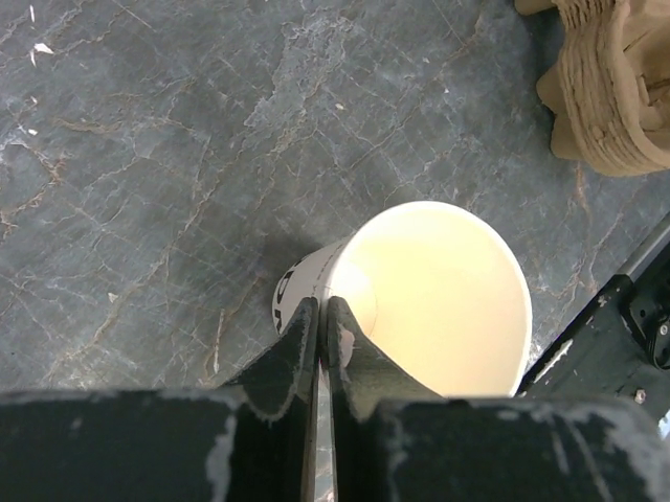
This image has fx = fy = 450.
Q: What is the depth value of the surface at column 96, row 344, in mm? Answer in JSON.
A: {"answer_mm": 225}
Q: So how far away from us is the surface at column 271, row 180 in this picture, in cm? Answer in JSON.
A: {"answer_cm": 26.1}
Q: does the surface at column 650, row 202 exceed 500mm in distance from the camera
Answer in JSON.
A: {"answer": false}
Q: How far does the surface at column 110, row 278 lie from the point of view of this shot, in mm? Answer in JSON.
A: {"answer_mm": 229}
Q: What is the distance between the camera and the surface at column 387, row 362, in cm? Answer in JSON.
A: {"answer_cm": 9.3}
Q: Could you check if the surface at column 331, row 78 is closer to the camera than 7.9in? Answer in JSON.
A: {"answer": false}
